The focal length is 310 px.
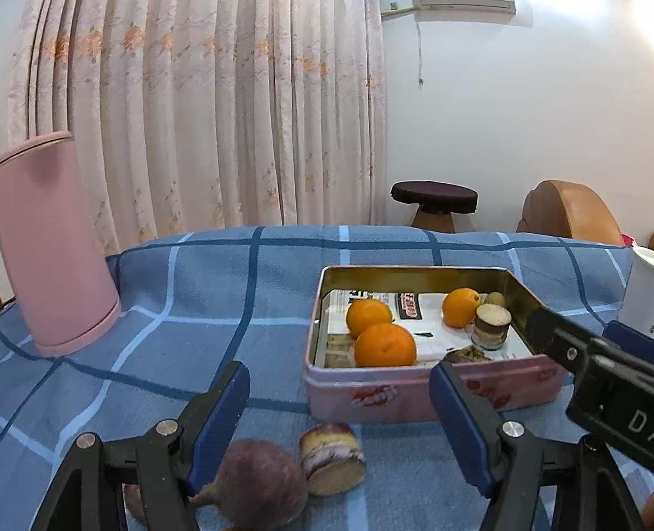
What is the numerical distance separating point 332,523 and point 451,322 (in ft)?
0.680

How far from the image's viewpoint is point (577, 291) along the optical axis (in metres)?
0.298

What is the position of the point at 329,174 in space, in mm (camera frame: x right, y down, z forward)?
(15, -578, 1873)

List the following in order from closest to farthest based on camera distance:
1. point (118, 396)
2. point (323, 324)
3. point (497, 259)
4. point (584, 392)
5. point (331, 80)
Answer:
point (584, 392) < point (118, 396) < point (323, 324) < point (497, 259) < point (331, 80)

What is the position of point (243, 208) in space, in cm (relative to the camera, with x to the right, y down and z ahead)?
(-38.4, -26.4, 136.3)

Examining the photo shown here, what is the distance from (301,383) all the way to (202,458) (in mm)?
161

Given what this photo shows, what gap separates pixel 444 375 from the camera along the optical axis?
0.322 feet

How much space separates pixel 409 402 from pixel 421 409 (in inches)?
0.48

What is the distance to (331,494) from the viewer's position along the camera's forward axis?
13.2cm

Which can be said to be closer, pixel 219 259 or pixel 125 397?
pixel 125 397

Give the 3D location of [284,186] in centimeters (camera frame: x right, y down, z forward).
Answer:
(-21.3, -39.8, 148.5)

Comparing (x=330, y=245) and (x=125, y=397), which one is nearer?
(x=125, y=397)

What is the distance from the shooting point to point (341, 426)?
151 millimetres

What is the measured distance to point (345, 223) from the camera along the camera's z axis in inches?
86.33

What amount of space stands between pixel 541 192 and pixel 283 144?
139.5 centimetres

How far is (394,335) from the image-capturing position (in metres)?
0.211

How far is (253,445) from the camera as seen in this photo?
122 millimetres

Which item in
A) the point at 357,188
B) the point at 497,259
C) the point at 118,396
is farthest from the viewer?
the point at 357,188

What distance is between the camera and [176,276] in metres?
0.333

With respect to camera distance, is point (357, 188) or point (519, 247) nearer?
point (519, 247)

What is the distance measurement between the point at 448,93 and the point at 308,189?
147.4cm

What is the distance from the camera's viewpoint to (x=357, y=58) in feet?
5.914

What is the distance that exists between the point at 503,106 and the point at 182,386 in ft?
8.513
